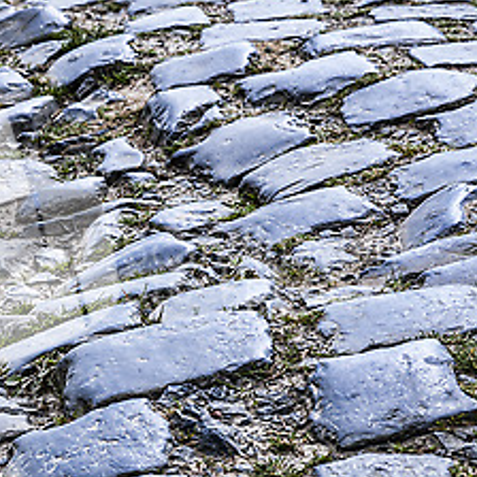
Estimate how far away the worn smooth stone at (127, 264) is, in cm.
306.1
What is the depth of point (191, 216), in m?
3.299
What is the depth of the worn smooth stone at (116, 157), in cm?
374.5
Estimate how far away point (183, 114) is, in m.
3.882
